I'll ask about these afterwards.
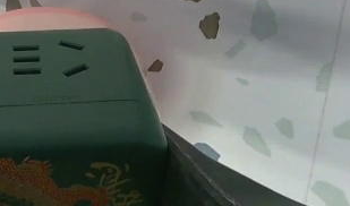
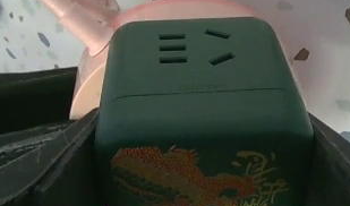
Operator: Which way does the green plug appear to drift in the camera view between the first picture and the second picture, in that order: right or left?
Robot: Right
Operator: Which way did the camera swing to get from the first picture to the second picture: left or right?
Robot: Left
